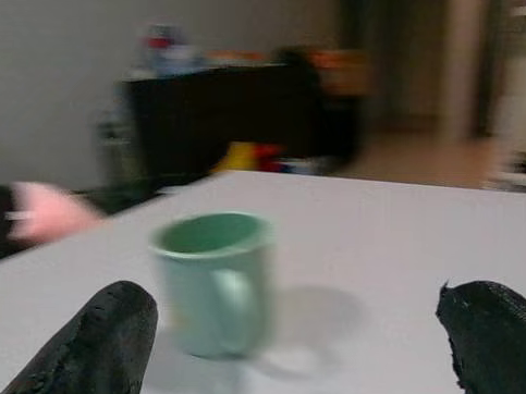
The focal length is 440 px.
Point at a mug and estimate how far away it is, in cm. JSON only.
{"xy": [213, 281], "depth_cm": 27.1}
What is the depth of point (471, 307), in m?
0.089
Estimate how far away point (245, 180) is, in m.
0.812
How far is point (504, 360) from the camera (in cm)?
7.7
